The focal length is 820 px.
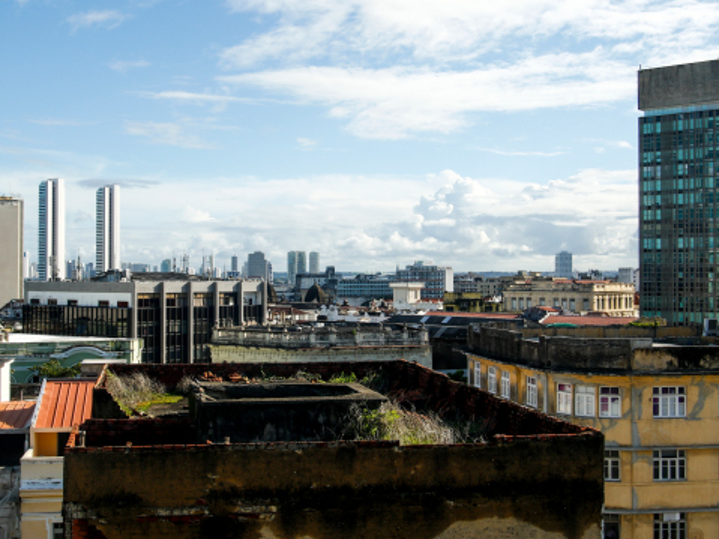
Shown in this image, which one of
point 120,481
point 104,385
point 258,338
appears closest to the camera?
point 120,481

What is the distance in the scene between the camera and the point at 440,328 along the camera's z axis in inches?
2377

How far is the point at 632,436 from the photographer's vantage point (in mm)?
26877

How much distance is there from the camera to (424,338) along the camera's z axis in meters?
42.2

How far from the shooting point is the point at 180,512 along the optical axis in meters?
12.4

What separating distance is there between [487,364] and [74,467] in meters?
23.4

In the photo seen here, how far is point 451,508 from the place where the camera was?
12.8 meters

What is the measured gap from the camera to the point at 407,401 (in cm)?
2001

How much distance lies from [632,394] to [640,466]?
2342mm

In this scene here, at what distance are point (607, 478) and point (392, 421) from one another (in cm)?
1441

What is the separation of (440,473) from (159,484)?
429 centimetres

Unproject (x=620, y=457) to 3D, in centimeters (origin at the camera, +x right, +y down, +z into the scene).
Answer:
(855, 614, 2686)

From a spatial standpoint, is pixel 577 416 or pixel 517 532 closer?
pixel 517 532

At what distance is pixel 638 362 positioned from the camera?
27052 mm

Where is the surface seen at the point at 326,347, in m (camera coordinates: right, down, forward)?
(-1.65, 3.93, 41.31)

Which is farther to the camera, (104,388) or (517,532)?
(104,388)

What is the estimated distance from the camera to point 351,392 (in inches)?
707

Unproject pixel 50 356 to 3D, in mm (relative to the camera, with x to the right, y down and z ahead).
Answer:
(-17201, 4853, 45950)

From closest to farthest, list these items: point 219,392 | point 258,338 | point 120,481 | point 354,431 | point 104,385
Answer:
point 120,481 < point 354,431 < point 219,392 < point 104,385 < point 258,338

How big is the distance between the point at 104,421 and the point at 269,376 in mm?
8292

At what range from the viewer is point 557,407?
27.9 m

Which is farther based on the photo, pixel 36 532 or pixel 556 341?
pixel 556 341

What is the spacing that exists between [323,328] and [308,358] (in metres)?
4.20
